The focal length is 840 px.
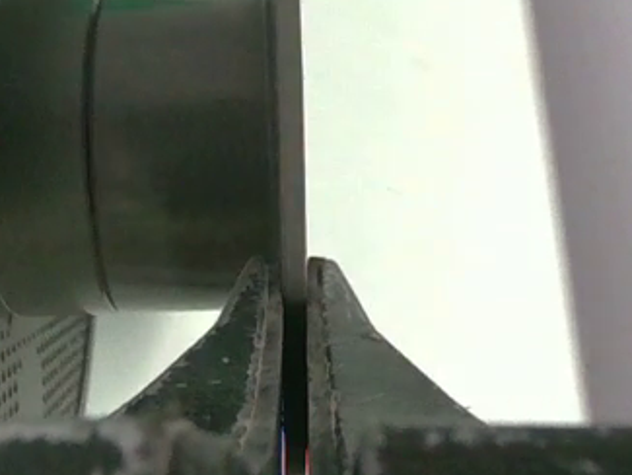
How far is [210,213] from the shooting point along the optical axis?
178 millimetres

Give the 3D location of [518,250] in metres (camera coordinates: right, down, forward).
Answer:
(0.116, 0.007, 0.484)

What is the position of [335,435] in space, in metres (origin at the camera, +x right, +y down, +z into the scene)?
(0.002, 0.017, 0.076)

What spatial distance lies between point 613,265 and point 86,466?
0.552 meters

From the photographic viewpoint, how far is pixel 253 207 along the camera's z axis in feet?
0.581

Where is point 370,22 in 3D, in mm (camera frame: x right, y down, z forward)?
(28, -112, 429)

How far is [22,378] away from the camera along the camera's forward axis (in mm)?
188

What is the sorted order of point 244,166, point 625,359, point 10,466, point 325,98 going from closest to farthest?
point 10,466 < point 244,166 < point 325,98 < point 625,359

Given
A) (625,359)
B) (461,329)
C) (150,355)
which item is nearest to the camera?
(150,355)

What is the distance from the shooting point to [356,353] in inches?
3.93

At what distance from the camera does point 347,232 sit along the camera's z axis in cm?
40.0

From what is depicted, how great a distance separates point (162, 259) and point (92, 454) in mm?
150

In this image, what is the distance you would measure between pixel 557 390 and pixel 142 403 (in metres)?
0.440

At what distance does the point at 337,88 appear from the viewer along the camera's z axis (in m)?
0.408

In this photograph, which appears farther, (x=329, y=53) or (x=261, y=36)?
(x=329, y=53)

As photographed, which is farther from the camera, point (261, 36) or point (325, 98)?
point (325, 98)

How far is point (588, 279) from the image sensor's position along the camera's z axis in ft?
1.838

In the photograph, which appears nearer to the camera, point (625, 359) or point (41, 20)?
point (41, 20)

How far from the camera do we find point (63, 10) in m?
0.182

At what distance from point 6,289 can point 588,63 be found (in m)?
0.462

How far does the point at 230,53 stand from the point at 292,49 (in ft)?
0.181

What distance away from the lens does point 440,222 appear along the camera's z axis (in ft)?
1.457

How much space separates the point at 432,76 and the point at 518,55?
84mm
